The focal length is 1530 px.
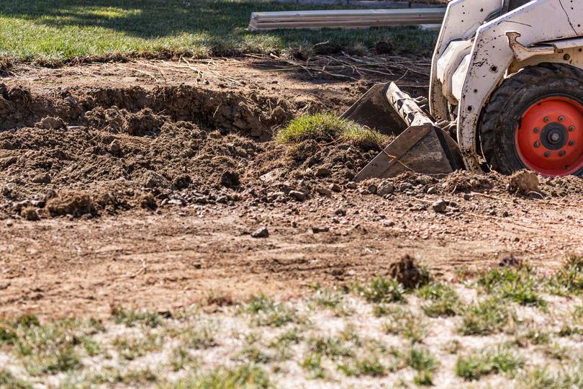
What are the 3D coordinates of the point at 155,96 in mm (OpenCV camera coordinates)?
(-1504, -1081, 17016)

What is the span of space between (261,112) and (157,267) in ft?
25.5

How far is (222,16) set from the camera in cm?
3039

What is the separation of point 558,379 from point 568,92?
19.9 ft

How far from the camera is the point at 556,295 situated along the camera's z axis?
861 cm

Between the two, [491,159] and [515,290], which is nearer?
[515,290]

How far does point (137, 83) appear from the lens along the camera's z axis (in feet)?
58.3

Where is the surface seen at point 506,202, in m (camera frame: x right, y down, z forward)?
(1.65, 0.06, 11.82)

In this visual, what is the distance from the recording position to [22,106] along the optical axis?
52.1 feet

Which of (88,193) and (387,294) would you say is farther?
(88,193)

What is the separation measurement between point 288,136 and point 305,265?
5198mm

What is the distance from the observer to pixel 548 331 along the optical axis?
7.79 metres

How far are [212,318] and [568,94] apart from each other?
5.49 meters

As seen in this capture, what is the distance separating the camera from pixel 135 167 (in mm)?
13516

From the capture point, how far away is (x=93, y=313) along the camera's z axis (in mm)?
8094

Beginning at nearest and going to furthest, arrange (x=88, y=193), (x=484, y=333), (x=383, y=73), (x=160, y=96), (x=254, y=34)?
1. (x=484, y=333)
2. (x=88, y=193)
3. (x=160, y=96)
4. (x=383, y=73)
5. (x=254, y=34)

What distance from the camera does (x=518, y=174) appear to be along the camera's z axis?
39.5 ft

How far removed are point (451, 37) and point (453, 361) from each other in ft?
28.5

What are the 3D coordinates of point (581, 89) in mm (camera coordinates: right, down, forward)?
(2383, -859, 12594)

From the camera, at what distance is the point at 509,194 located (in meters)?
12.1

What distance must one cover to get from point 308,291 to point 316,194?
3.74 m

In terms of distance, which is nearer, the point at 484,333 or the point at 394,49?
the point at 484,333

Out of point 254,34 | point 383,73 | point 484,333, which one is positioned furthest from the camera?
point 254,34
